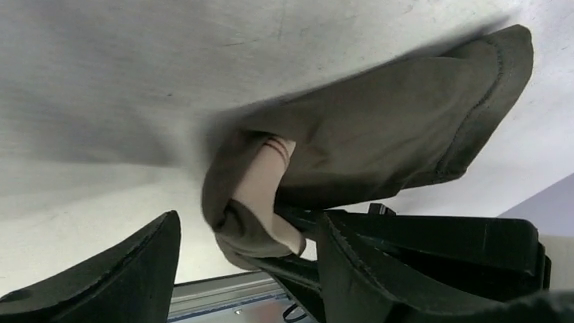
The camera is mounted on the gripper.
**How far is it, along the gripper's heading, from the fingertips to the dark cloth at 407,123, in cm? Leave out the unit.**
4.9

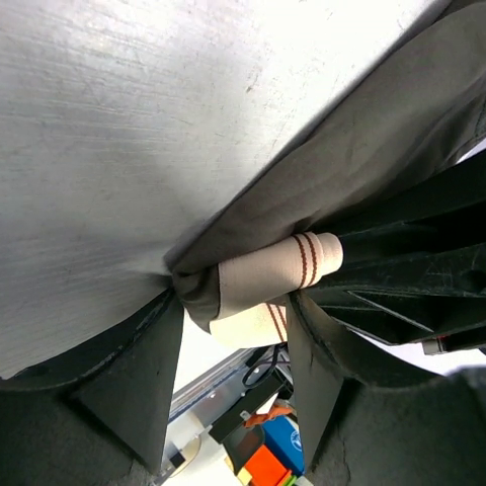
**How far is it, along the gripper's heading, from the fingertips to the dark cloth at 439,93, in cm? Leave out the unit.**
5.5

